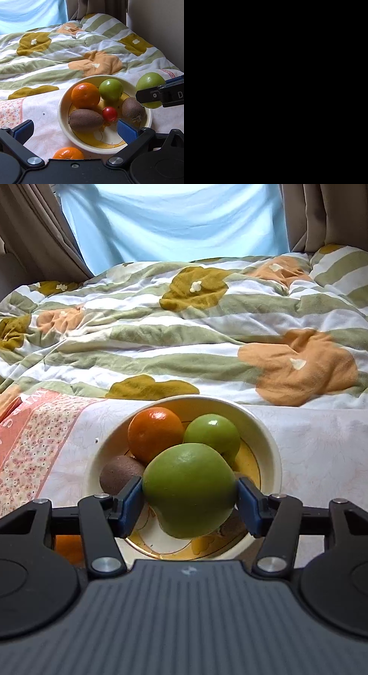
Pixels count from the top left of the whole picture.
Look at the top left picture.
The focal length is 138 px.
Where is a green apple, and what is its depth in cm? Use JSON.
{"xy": [111, 90], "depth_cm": 29.1}
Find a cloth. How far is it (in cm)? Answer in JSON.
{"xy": [3, 113], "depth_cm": 32.6}
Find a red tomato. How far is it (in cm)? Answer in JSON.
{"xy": [110, 114], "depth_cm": 27.2}
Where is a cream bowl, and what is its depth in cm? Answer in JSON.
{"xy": [114, 148], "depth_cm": 22.3}
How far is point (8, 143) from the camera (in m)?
0.075
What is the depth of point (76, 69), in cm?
67.9
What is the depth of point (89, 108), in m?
0.287
